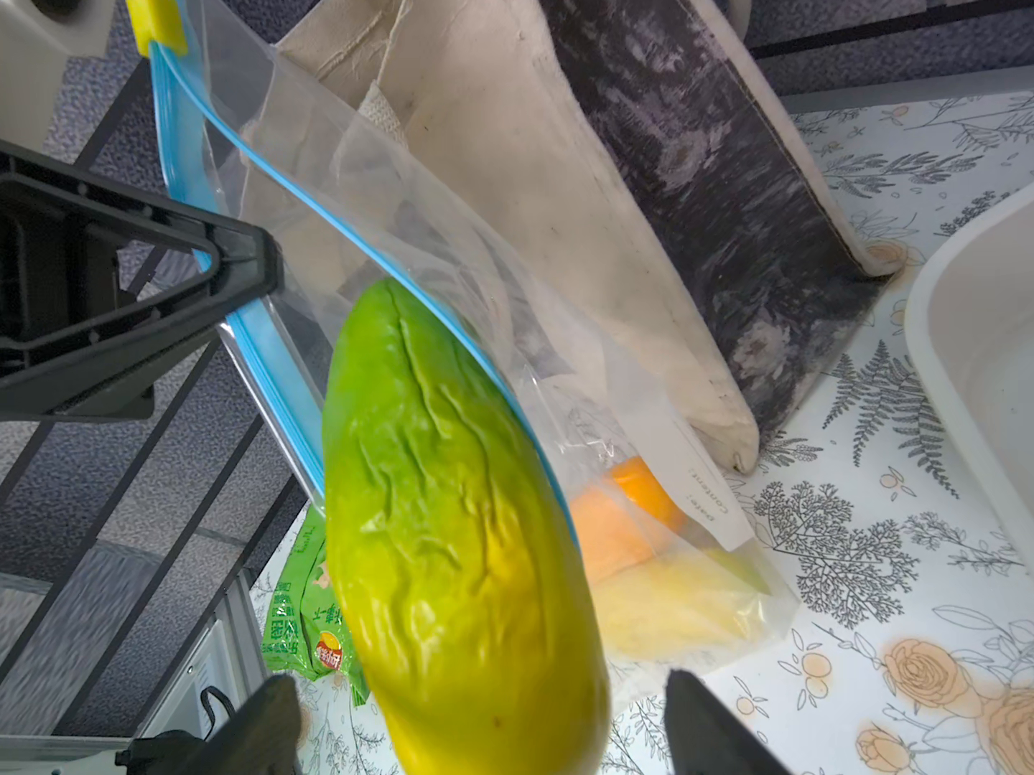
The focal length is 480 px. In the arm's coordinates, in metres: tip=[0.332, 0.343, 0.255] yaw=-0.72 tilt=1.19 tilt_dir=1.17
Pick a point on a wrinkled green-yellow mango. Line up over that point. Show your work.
Wrinkled green-yellow mango: at (448, 512)
Where the gripper would land: (476, 699)
Gap right in the picture: about 0.007 m (as if seen from straight overhead; perspective puts the point's pixel left of the landing spot)
Gap up in the picture: about 0.028 m
Picture right, in the arm's axes = (cos(yaw), sin(yaw)) = (cos(-0.72), sin(-0.72)) = (0.752, -0.659)
Picture up, in the arm's axes = (-sin(yaw), cos(yaw)) = (0.659, 0.752)
Move = gap right * picture right + gap up * picture up = 0.007 * (0.752, -0.659) + 0.028 * (0.659, 0.752) = (0.024, 0.016) m
New position = tip + move = (0.332, 0.343) + (0.024, 0.016) = (0.356, 0.359) m
Distance to move = sqrt(0.024^2 + 0.016^2) = 0.029 m
Already lined up (within 0.02 m)? 0.029 >= 0.02, so no
